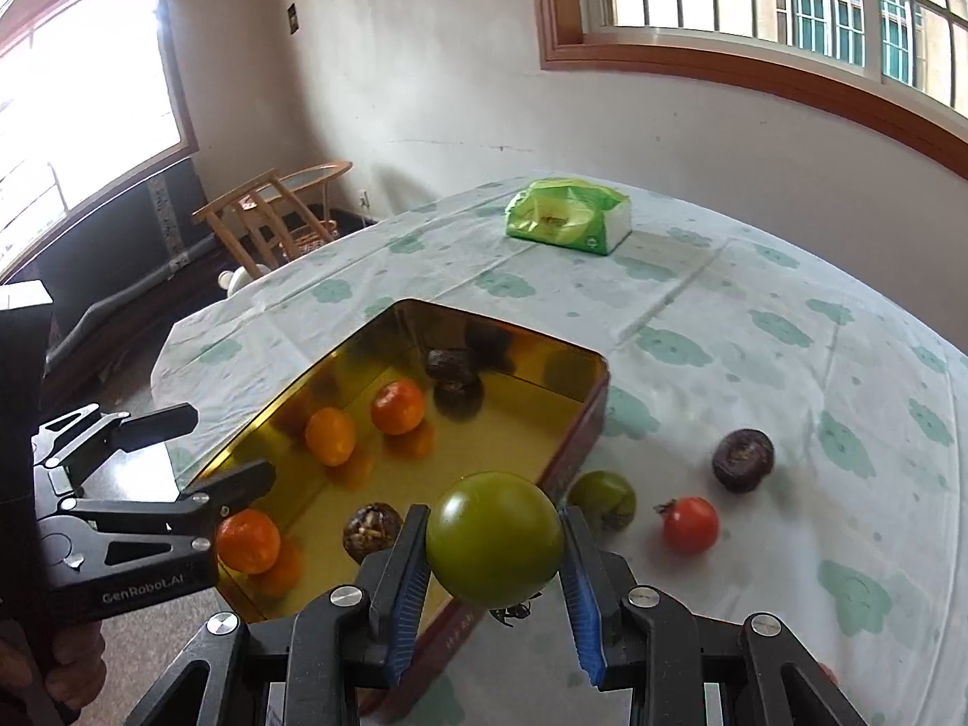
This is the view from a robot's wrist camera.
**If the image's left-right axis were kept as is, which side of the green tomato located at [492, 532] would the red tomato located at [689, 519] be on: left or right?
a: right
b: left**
a

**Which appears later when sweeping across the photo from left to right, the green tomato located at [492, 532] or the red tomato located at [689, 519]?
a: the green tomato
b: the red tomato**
b

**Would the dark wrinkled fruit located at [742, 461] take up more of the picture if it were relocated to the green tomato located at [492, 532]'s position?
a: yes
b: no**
a

